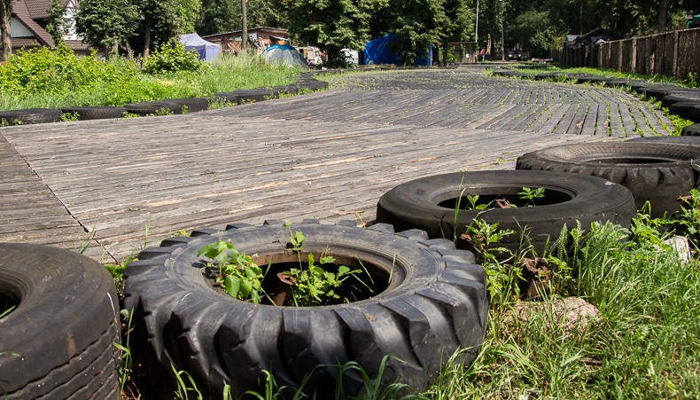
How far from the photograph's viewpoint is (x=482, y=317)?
201cm

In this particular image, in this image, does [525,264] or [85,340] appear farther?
[525,264]

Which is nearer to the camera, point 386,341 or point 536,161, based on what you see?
point 386,341

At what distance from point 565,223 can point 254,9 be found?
7801cm

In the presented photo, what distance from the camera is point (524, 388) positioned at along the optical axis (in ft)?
6.33

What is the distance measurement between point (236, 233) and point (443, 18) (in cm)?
4266

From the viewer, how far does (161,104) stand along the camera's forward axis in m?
10.7

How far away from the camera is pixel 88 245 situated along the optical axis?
3.08m

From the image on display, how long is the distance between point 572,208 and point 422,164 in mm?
2834

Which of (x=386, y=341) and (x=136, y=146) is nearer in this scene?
(x=386, y=341)

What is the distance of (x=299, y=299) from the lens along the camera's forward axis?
89.4 inches

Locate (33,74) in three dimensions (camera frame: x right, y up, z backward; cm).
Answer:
(-628, 249, -1276)

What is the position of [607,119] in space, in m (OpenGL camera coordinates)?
(3.46, 1.08, -8.66)

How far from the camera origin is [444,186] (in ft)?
11.1

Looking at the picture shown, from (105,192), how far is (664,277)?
11.2ft

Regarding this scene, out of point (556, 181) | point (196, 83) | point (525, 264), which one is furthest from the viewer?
point (196, 83)

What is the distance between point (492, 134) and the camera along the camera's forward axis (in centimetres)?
752

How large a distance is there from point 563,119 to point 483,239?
6822 millimetres

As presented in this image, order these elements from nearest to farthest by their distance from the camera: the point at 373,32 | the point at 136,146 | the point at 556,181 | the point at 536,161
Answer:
the point at 556,181
the point at 536,161
the point at 136,146
the point at 373,32

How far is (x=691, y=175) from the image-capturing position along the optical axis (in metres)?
3.51

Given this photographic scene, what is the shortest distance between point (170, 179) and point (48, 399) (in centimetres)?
343

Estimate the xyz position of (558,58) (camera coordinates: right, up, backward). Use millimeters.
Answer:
(17700, 12025, -54625)

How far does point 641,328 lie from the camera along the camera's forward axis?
7.05ft
